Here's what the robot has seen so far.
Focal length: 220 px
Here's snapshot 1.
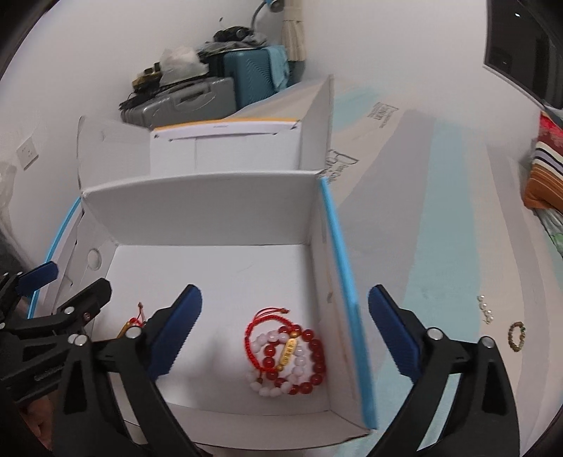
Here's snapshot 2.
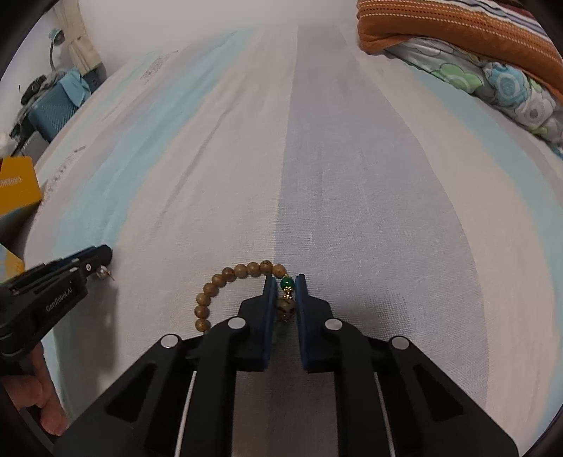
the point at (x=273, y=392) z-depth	9.0 centimetres.
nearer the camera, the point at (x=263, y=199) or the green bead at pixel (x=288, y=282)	The green bead at pixel (x=288, y=282).
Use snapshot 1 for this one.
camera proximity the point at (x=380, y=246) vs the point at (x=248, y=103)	The point at (x=380, y=246).
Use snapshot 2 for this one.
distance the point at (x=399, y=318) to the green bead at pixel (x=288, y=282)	7.0 centimetres.
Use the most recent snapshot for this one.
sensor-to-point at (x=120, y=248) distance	14.4 centimetres.
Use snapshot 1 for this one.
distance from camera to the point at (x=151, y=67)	51.6 centimetres.
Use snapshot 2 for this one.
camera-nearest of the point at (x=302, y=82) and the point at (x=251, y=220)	The point at (x=251, y=220).
